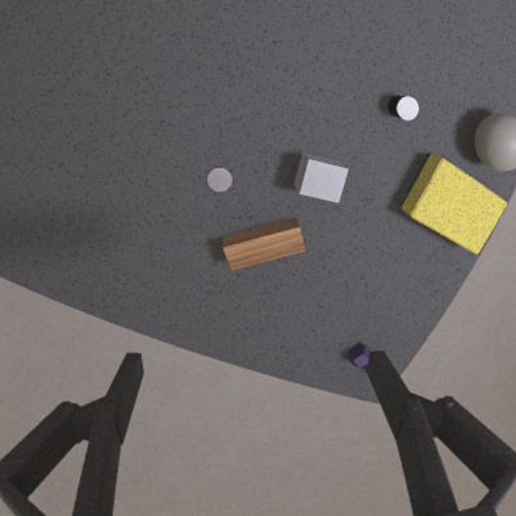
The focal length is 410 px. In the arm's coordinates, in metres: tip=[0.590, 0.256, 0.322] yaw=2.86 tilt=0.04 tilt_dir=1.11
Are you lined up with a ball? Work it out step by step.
Ball: at (502, 142)
Spot straight below the gripper: (246, 199)
Gap right in the image: about 0.241 m
Gap up in the image: about 0.077 m
Image right, in the arm's axes = (cos(yaw), sin(yaw)) = (cos(2.86), sin(2.86)) = (-0.961, 0.278)
Image up, in the arm's axes = (-sin(yaw), cos(yaw)) = (-0.278, -0.961)
Move = gap right * image right + gap up * image up = 0.241 * (-0.961, 0.278) + 0.077 * (-0.278, -0.961) = (-0.253, -0.007) m
Target = tip + move = (0.590, 0.256) + (-0.253, -0.007) = (0.337, 0.249) m
Distance to move = sqrt((-0.253)^2 + (-0.007)^2) = 0.253 m
Lined up (within 0.02 m)? 0.253 >= 0.02, so no
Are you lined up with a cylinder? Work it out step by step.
Cylinder: at (403, 107)
Spot straight below the gripper: (246, 199)
Gap right in the image: about 0.144 m
Gap up in the image: about 0.098 m
Image right, in the arm's axes = (cos(yaw), sin(yaw)) = (cos(2.86), sin(2.86)) = (-0.961, 0.278)
Image up, in the arm's axes = (-sin(yaw), cos(yaw)) = (-0.278, -0.961)
Move = gap right * image right + gap up * image up = 0.144 * (-0.961, 0.278) + 0.098 * (-0.278, -0.961) = (-0.166, -0.054) m
Target = tip + move = (0.590, 0.256) + (-0.166, -0.054) = (0.424, 0.202) m
Distance to move = sqrt((-0.166)^2 + (-0.054)^2) = 0.175 m
Lined up (within 0.02 m)? 0.175 >= 0.02, so no
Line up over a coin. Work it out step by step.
Coin: at (219, 179)
Spot straight below the gripper: (246, 199)
Gap right in the image: about -0.025 m
Gap up in the image: about 0.021 m
Image right, in the arm's axes = (cos(yaw), sin(yaw)) = (cos(2.86), sin(2.86)) = (-0.961, 0.278)
Image up, in the arm's axes = (-sin(yaw), cos(yaw)) = (-0.278, -0.961)
Move = gap right * image right + gap up * image up = -0.025 * (-0.961, 0.278) + 0.021 * (-0.278, -0.961) = (0.018, -0.027) m
Target = tip + move = (0.590, 0.256) + (0.018, -0.027) = (0.608, 0.229) m
Distance to move = sqrt(0.018^2 + (-0.027)^2) = 0.032 m
Lined up already (within 0.02 m)? 0.032 >= 0.02, so no
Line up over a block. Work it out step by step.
Block: at (263, 244)
Spot straight below the gripper: (246, 199)
Gap right in the image: about 0.017 m
Gap up in the image: about -0.037 m
Image right, in the arm's axes = (cos(yaw), sin(yaw)) = (cos(2.86), sin(2.86)) = (-0.961, 0.278)
Image up, in the arm's axes = (-sin(yaw), cos(yaw)) = (-0.278, -0.961)
Move = gap right * image right + gap up * image up = 0.017 * (-0.961, 0.278) + (-0.037) * (-0.278, -0.961) = (-0.006, 0.040) m
Target = tip + move = (0.590, 0.256) + (-0.006, 0.040) = (0.584, 0.296) m
Distance to move = sqrt((-0.006)^2 + 0.040^2) = 0.040 m
Lined up already (within 0.02 m)? 0.040 >= 0.02, so no
